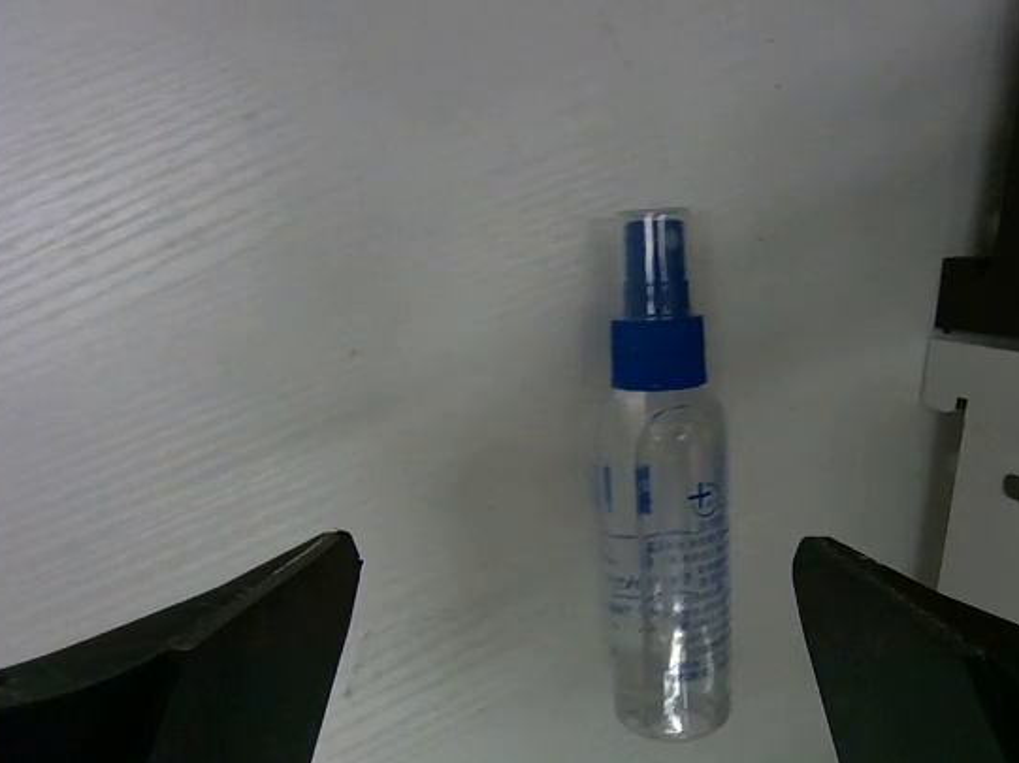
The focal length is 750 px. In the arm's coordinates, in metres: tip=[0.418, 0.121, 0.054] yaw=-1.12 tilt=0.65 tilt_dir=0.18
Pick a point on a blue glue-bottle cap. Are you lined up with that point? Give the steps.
Blue glue-bottle cap: at (660, 334)
Going straight down, the gripper lands at: (538, 487)
Offset right in the picture: about 0.025 m
Offset up in the picture: about 0.041 m
Picture right, in the arm's axes = (cos(yaw), sin(yaw)) = (cos(-1.12), sin(-1.12)) = (0.436, -0.900)
Picture up, in the arm's axes = (-sin(yaw), cos(yaw)) = (0.900, 0.436)
Move = offset right * picture right + offset up * picture up = 0.025 * (0.436, -0.900) + 0.041 * (0.900, 0.436) = (0.048, -0.005) m
Goal = tip + move = (0.418, 0.121) + (0.048, -0.005) = (0.466, 0.116) m
Distance to move = sqrt(0.048^2 + (-0.005)^2) = 0.048 m
Lined up (within 0.02 m)? 0.048 >= 0.02, so no
